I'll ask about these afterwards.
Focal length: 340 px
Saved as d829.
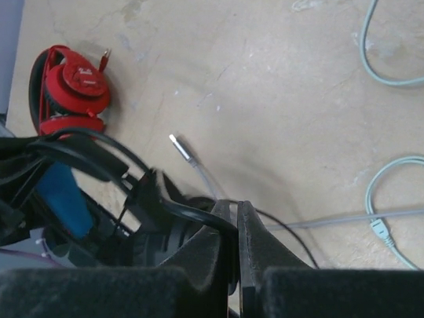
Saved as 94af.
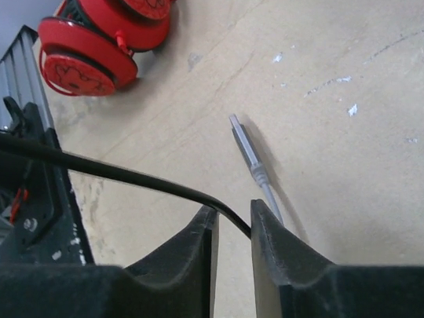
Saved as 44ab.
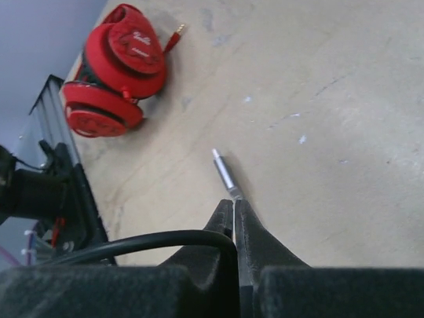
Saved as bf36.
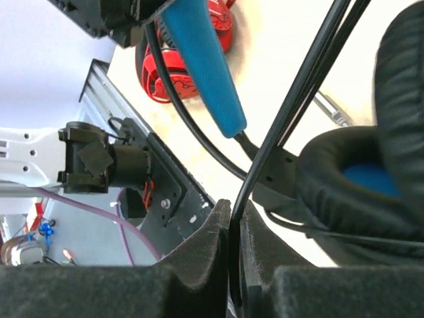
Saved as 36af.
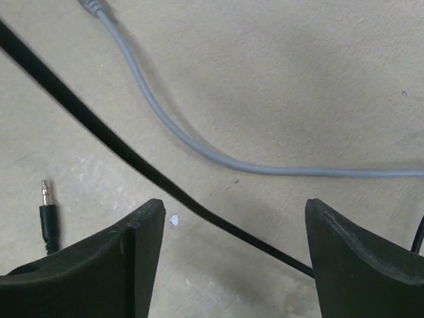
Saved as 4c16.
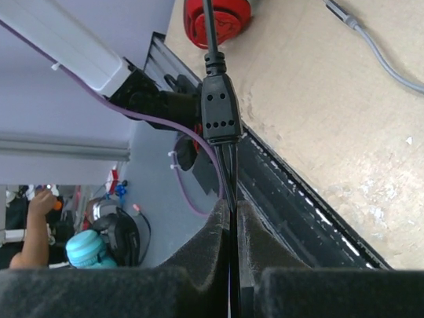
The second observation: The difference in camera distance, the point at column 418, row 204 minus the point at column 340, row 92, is -4.4 cm.
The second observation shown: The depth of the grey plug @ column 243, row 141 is 22.5 cm.
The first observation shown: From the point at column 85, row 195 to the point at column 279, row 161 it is 37.2 cm.
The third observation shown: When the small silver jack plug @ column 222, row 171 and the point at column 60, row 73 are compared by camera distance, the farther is the point at column 60, row 73.
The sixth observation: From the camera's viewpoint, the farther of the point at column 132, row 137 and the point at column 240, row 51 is the point at column 132, row 137.
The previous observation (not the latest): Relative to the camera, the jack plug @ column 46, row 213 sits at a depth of 19.8 cm.
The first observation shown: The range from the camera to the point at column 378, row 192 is 32.8 cm.
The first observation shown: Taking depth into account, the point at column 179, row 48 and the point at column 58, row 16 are 28.1 cm apart.
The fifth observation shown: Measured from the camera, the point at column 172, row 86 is 19.2 cm away.
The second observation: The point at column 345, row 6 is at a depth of 21.5 cm.
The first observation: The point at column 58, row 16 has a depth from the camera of 60.9 cm.
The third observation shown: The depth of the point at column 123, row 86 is 35.3 cm.
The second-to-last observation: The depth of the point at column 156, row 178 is 19.2 cm.
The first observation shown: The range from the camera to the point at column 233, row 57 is 41.5 cm.
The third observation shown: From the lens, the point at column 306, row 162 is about 24.0 cm away.
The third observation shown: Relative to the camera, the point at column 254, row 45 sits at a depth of 30.9 cm.
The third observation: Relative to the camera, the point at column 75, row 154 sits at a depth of 52.3 cm.
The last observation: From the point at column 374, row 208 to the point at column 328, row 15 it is 20.7 cm.
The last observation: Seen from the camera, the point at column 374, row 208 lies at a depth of 29.6 cm.
